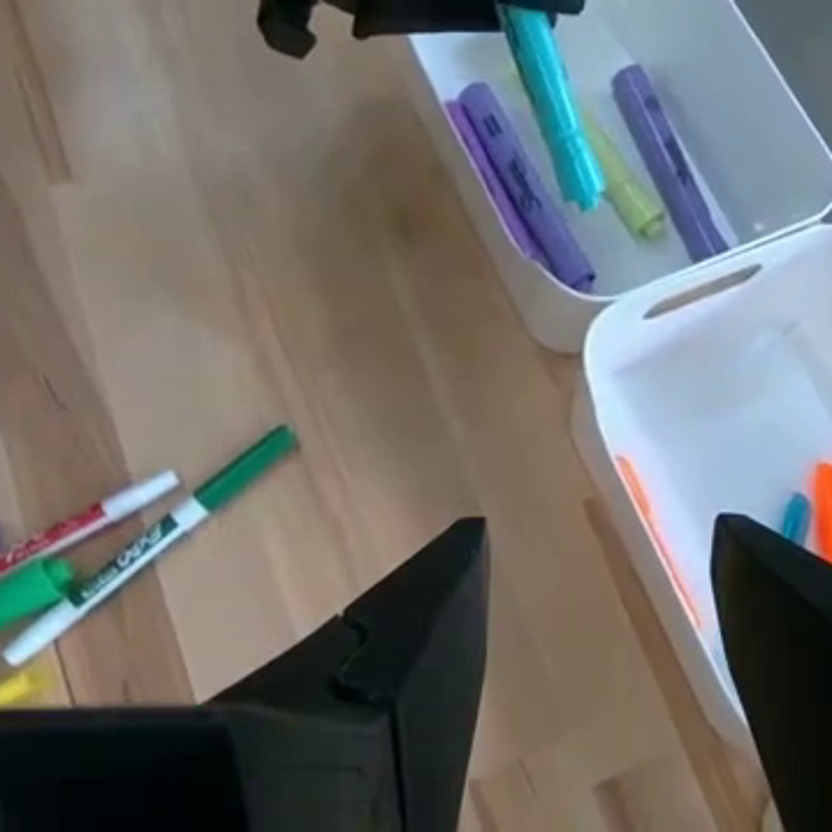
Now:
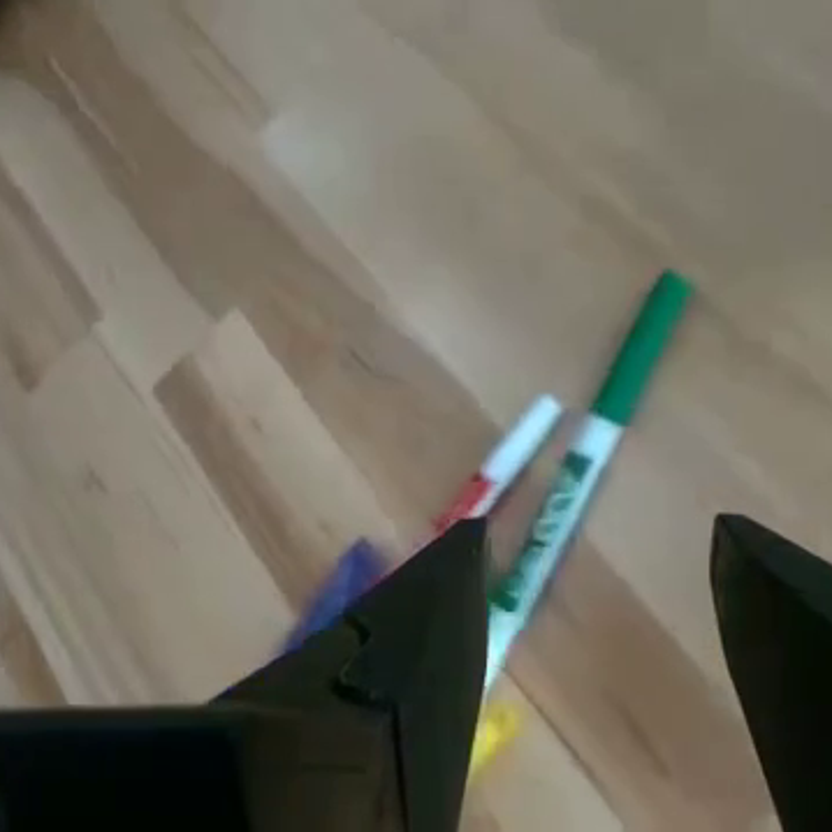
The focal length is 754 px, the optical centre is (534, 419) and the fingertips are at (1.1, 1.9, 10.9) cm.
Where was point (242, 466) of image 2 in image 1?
out of view
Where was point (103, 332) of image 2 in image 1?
out of view
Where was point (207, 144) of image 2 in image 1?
[5, 173]
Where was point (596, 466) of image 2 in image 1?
[179, 530]
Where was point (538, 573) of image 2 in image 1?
[109, 585]
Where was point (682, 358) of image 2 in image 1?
[270, 482]
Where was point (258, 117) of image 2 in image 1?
[58, 175]
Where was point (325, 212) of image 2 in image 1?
[77, 273]
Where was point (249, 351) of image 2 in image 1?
out of view
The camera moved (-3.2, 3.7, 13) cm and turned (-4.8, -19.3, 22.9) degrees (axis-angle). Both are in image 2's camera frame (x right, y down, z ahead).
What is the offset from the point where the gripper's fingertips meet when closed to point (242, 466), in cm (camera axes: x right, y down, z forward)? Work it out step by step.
Same point in image 1: out of view, so can't triangulate
Depth: about 25.3 cm
Right of the camera = (x - centre x) * depth / focal length = (242 - 534) * 25.3 / 754 = -9.8 cm
Down from the camera = (y - centre y) * depth / focal length = (466 - 419) * 25.3 / 754 = 1.6 cm
Offset = (right, down, depth) - fingertips = (-9.8, 1.6, 25.3) - (1.1, 1.9, 10.9) = (-10.9, -0.3, 14.4) cm
If I closed now, would that point be between the fingertips? no
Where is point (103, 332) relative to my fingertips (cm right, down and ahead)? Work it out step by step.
Same point in image 1: out of view, so can't triangulate
Depth: about 28.0 cm
Right of the camera: about -16.2 cm
Down from the camera: about -3.3 cm
Offset = (right, down, depth) - fingertips = (-16.2, -3.3, 28.0) - (1.1, 1.9, 10.9) = (-17.3, -5.2, 17.1) cm
If I closed now, would that point be between the fingertips? no
